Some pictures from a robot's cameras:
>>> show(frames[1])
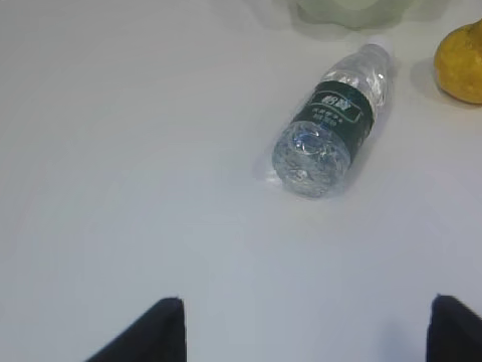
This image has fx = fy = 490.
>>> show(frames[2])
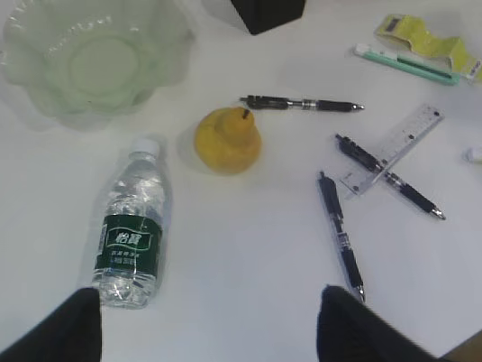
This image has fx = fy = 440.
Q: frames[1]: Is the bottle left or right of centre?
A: Right
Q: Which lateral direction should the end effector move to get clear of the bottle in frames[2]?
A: Right
